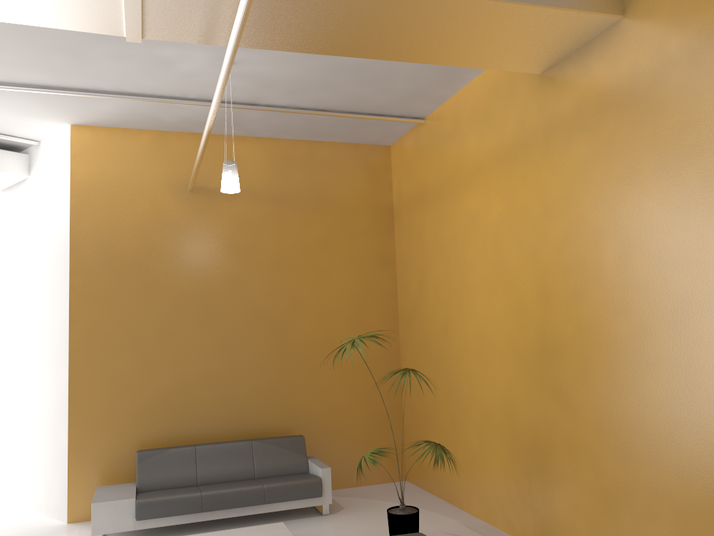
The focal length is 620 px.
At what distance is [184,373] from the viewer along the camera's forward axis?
733cm

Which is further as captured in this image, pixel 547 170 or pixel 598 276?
pixel 547 170

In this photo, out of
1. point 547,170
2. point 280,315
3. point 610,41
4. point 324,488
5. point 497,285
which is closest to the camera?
point 610,41

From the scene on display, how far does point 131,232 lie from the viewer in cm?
732

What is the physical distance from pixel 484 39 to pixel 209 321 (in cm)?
462

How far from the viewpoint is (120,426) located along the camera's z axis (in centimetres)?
704

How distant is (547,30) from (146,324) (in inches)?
209

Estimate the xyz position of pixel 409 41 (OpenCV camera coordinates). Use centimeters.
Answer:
(39, -167, 456)

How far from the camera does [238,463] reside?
6978 millimetres

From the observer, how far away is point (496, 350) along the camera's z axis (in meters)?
6.00

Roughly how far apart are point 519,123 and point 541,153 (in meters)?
0.46

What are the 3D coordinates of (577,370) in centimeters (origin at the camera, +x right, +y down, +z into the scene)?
(174, 81, 489)

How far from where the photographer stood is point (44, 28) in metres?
5.02

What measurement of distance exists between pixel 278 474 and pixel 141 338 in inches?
87.9

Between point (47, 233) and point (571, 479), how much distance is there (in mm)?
6380

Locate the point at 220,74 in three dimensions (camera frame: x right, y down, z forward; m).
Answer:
(-0.96, -1.36, 4.33)

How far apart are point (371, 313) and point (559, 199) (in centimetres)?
362

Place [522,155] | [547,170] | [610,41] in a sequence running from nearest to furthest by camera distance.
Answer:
[610,41]
[547,170]
[522,155]

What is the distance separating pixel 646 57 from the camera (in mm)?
4205

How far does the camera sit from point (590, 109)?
4732 mm

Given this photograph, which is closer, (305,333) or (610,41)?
(610,41)

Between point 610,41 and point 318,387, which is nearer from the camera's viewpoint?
point 610,41

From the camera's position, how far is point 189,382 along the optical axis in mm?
7337
